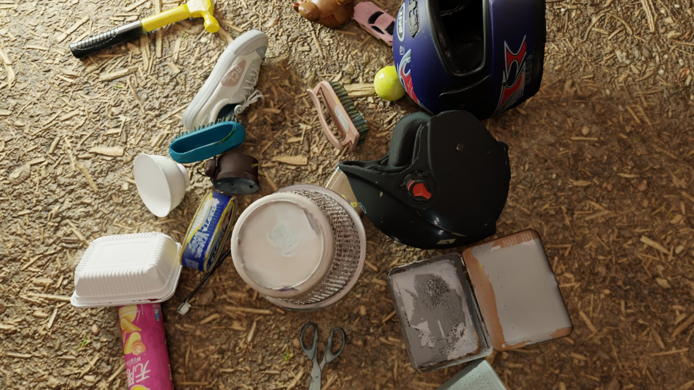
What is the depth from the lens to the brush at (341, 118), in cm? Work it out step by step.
Edges: (318, 83), (356, 147)
Actual span parallel to the image plane ≈ 14.1 cm
Span in pixels = sqrt((356 - 318)^2 + (147 - 83)^2) = 74 px
Focal length ≈ 500 px
Distance from the camera = focal length * actual span / span in pixels = 500 * 14.1 / 74 = 95.3 cm
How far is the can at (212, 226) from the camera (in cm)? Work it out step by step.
Edges: (222, 193), (194, 269)
Actual span parallel to the image plane ≈ 14.4 cm
Span in pixels = sqrt((222 - 194)^2 + (269 - 193)^2) = 81 px
Distance from the camera = focal length * actual span / span in pixels = 500 * 14.4 / 81 = 88.9 cm
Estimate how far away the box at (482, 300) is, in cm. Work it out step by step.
Edges: (400, 325), (556, 280)
Actual span parallel to the image plane ≈ 26.8 cm
Span in pixels = sqrt((556 - 400)^2 + (325 - 280)^2) = 162 px
Distance from the camera = focal length * actual span / span in pixels = 500 * 26.8 / 162 = 82.7 cm
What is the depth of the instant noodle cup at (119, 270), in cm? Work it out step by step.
Edges: (74, 272), (181, 265)
Actual span parallel to the image plane ≈ 18.3 cm
Span in pixels = sqrt((181 - 74)^2 + (272 - 265)^2) = 107 px
Distance from the camera = focal length * actual span / span in pixels = 500 * 18.3 / 107 = 85.5 cm
